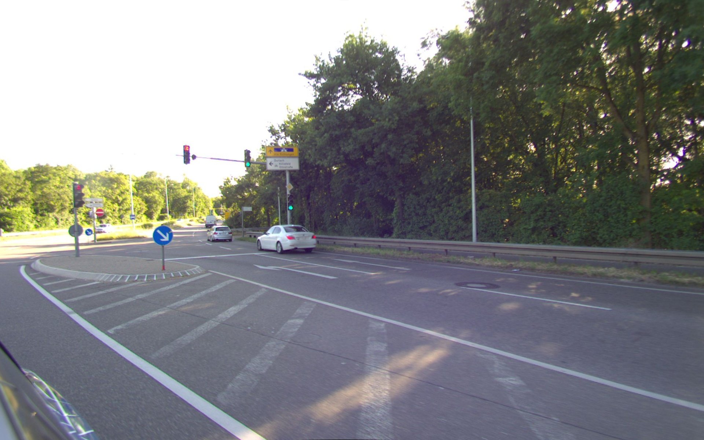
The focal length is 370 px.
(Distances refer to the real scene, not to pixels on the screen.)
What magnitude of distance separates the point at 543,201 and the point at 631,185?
9.12 ft

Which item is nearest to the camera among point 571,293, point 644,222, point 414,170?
point 571,293

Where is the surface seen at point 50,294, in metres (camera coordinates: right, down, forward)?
(-6.97, 1.73, 8.62)

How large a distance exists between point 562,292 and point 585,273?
2.45 m

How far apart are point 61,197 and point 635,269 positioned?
81.0 m

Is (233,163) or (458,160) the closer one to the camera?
(458,160)

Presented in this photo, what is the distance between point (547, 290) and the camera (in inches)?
317

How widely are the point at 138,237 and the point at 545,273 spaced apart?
135ft

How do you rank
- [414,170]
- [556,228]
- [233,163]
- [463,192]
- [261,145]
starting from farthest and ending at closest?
1. [261,145]
2. [233,163]
3. [414,170]
4. [463,192]
5. [556,228]

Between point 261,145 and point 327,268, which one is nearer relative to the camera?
point 327,268

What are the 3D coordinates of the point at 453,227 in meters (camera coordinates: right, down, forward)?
(5.14, 0.43, 17.57)

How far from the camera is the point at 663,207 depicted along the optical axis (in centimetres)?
1153

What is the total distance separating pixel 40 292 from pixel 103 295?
2.09 meters

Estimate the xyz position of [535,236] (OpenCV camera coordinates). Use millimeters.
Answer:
(7392, 684, 14341)

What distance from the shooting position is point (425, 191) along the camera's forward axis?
64.7 ft

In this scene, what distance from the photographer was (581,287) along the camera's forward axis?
27.6 ft

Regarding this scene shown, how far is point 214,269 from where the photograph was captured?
517 inches

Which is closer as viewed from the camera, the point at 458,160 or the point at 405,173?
the point at 458,160

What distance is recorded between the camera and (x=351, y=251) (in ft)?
59.1

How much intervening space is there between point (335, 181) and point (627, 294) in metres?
18.2

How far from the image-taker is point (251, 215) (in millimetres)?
47615

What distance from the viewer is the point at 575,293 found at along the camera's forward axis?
7.71 m

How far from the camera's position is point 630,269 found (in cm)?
1017
